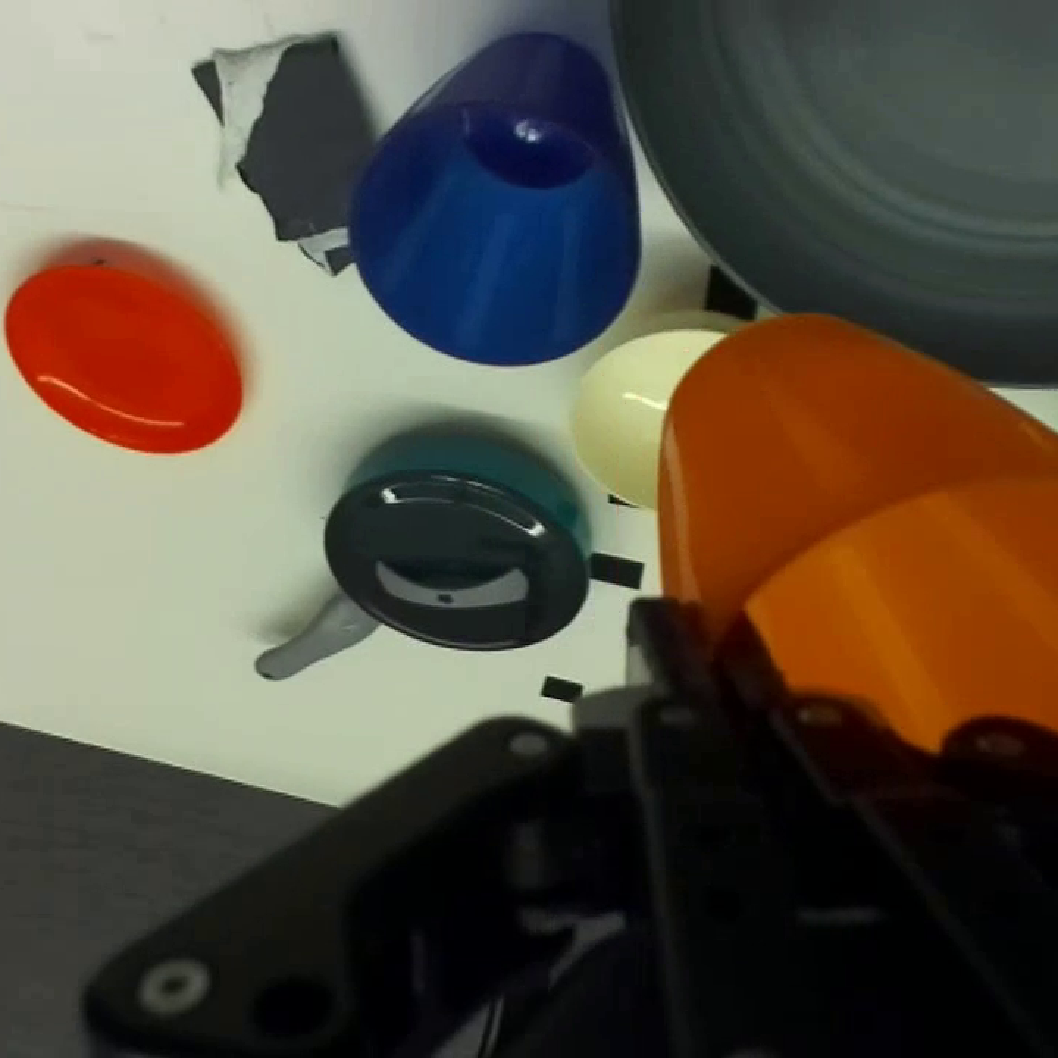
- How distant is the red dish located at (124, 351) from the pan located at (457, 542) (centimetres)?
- I'd say 15.1 centimetres.
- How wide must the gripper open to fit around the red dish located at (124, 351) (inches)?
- Around 3.8 inches, I'd say.
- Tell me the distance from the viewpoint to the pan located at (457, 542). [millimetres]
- Looks like 438 millimetres.
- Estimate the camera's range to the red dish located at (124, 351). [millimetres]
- Roughly 423 millimetres.
